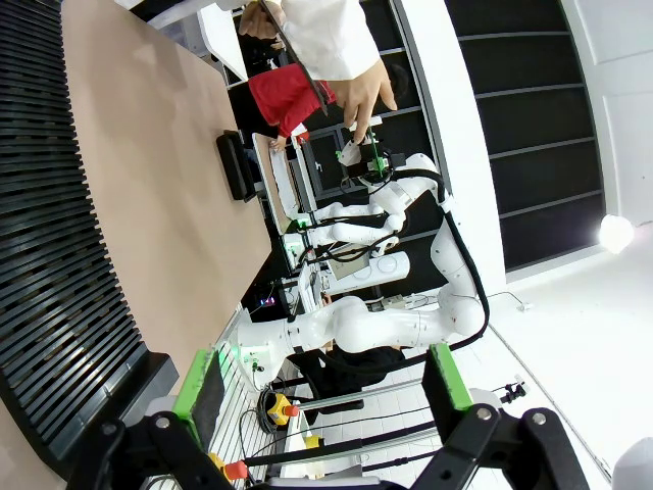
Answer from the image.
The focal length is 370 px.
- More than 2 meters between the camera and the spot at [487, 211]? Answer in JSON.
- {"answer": true}
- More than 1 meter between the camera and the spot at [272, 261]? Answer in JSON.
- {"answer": true}
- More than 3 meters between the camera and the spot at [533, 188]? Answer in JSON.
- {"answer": true}
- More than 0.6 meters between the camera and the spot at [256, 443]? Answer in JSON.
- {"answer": true}
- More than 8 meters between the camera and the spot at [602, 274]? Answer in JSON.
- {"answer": false}
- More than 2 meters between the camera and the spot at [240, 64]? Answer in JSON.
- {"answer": false}
